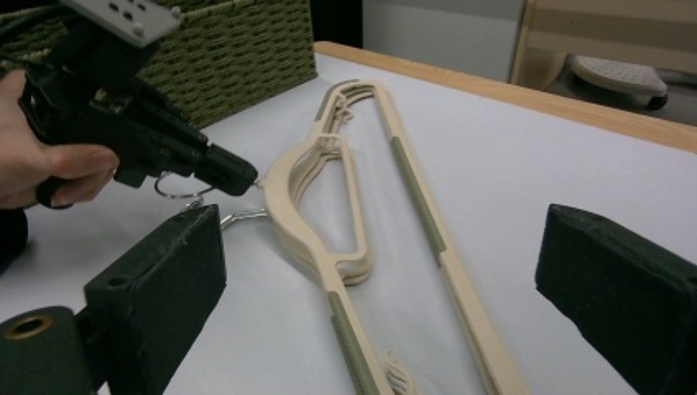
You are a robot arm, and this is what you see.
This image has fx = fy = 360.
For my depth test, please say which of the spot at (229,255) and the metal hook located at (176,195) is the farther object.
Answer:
the metal hook located at (176,195)
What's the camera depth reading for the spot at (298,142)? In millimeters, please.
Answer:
379 millimetres
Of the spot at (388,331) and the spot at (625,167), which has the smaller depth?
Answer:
the spot at (388,331)
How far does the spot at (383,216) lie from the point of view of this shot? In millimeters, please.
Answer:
282 millimetres
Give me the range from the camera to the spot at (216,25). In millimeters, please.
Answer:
386 millimetres
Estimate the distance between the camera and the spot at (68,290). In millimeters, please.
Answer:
254 millimetres
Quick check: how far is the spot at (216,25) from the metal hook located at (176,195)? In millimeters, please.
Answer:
194 millimetres
